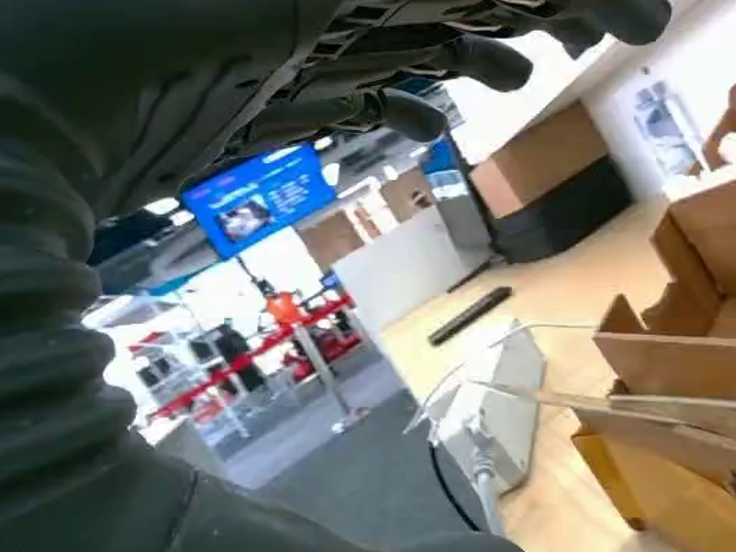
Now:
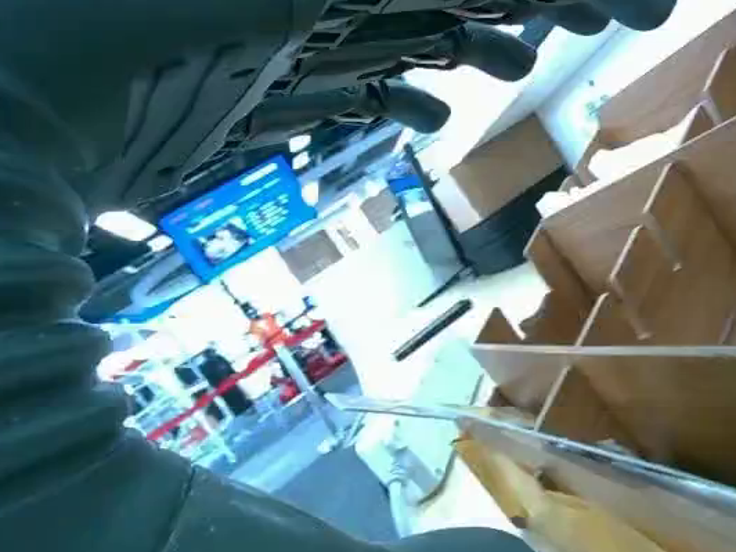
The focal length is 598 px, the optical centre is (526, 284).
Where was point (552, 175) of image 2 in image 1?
[594, 164]
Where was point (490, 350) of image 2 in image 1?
[629, 341]
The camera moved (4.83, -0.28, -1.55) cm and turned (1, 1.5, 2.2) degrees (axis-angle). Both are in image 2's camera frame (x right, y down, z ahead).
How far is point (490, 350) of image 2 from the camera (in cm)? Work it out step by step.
Match in image 1: (629, 341)
Lens distortion: small
Corrected for the turn = (629, 341) rotated by (-1, -1.5, -2.2) degrees = (615, 348)
Parallax in x = 615 - 490 = 125 px
Pixels from centre = 615 - 526 = 89 px
Depth = (focal length * move right - pixels from centre * move ahead) / parallax = (598 * 4.83 - 89 * (-1.55)) / 125 = (2888.34 - (-137.95)) / 125 = 3026.29 / 125 = 24.2 cm
